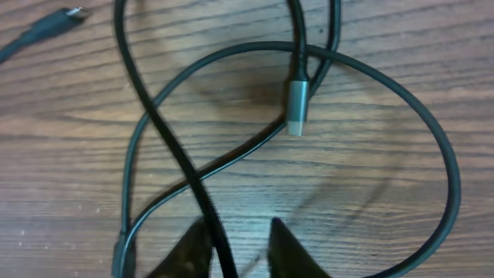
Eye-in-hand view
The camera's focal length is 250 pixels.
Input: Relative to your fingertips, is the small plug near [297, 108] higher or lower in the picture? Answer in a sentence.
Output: In the picture, the small plug near [297, 108] appears higher than the fingertips.
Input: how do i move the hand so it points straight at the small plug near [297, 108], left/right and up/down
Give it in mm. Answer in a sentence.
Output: Shift 28 mm to the right and 30 mm up.
